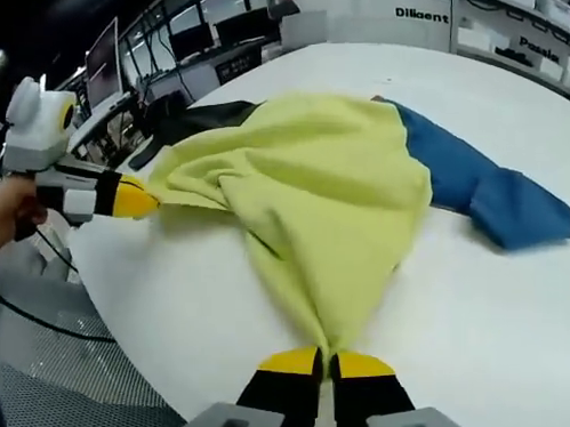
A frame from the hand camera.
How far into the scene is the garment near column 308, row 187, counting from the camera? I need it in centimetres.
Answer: around 20.3 centimetres
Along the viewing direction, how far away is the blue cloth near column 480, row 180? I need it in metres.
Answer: around 0.177 metres
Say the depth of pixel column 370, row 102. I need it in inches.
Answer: around 10.3 inches
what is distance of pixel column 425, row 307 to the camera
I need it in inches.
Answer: around 5.1 inches
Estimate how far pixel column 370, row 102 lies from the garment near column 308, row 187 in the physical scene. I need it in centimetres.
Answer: around 15.4 centimetres
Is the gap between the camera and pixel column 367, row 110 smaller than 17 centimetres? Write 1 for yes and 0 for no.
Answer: 0
